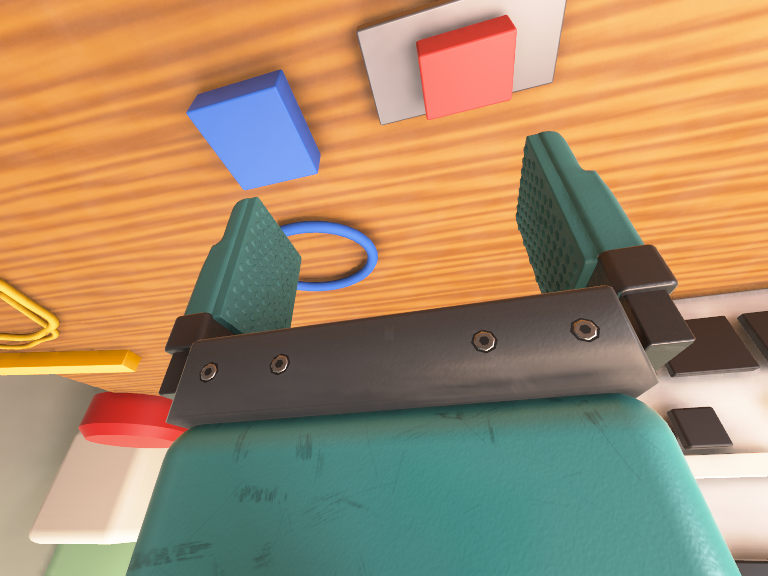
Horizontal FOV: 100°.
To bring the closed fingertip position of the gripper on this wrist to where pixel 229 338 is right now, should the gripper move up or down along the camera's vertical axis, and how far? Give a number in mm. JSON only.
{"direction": "down", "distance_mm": 44}

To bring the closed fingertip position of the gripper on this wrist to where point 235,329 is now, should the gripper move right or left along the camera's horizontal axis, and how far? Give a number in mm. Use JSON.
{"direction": "left", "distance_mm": 49}

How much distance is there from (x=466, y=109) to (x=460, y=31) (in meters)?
0.053

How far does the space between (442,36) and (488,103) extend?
0.199 ft

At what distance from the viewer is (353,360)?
67 millimetres

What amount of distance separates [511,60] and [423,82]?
0.216 feet

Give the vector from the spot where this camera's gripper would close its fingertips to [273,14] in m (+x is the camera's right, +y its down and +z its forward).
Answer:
(-0.093, -0.189, 0.133)

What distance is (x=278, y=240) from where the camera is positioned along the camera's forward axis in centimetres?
13.2

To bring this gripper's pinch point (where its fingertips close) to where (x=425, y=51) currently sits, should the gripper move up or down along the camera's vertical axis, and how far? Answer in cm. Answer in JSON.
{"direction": "up", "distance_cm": 14.4}

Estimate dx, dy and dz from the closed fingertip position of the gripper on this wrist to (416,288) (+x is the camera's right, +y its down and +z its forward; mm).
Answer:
(56, 33, 462)

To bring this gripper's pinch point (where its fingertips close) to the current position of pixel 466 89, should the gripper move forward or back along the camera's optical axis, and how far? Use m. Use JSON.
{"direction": "forward", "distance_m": 0.130}

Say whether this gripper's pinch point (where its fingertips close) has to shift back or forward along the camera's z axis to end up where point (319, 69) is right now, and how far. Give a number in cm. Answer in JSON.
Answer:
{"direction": "forward", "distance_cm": 16.7}

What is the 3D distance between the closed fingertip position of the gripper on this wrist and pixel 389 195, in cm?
29.9

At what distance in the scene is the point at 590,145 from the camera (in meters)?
0.359

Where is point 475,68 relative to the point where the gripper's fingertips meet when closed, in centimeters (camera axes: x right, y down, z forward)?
(6.6, -13.5, 11.7)

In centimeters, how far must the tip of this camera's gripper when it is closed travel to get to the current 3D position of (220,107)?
25.3

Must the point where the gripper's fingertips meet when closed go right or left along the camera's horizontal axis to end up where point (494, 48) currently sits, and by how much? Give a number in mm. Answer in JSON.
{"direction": "right", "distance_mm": 77}

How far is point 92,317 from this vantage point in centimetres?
66.2

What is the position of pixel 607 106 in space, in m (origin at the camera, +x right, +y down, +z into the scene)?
(0.224, -0.182, 0.324)

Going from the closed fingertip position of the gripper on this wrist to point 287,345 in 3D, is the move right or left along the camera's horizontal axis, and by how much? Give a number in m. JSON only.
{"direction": "left", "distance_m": 0.025}
